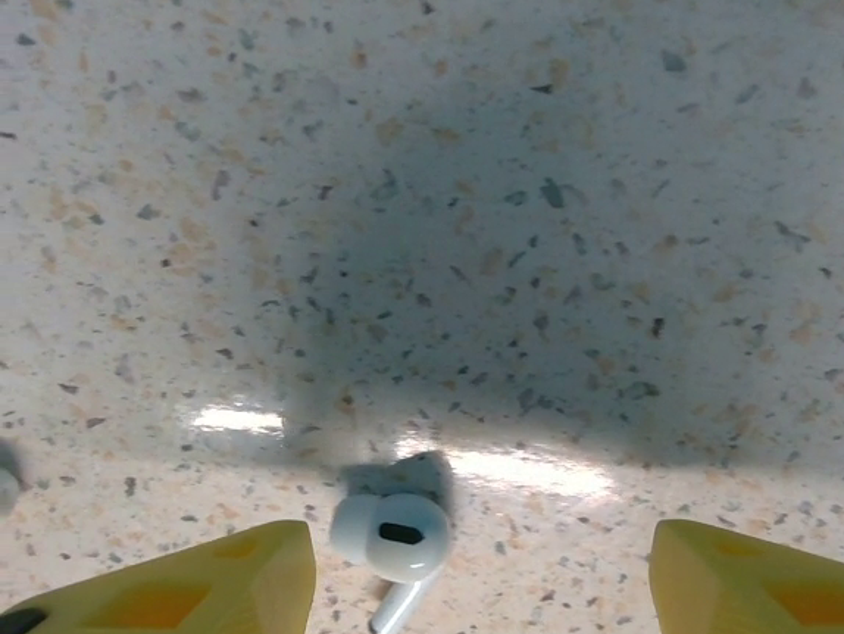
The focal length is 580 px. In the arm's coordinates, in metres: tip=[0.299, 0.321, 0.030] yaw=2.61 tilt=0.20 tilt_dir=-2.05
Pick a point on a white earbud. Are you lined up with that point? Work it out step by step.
White earbud: pixel (390, 543)
Going straight down, the gripper lands at: (481, 493)
Error right in the picture ≈ -0.015 m
Error up in the picture ≈ -0.003 m
Picture right, in the arm's axes = (cos(yaw), sin(yaw)) = (cos(2.61), sin(2.61)) = (-0.862, 0.507)
Picture up, in the arm's axes = (-sin(yaw), cos(yaw)) = (-0.507, -0.862)
Move = error right × picture right + error up × picture up = -0.015 × (-0.862, 0.507) + (-0.003) × (-0.507, -0.862) = (0.014, -0.005) m
New position = tip + move = (0.299, 0.321) + (0.014, -0.005) = (0.313, 0.316) m
Length of the move = √(0.014² + (-0.005)²) = 0.015 m
Lined up (within 0.02 m)? 0.015 < 0.02, so yes
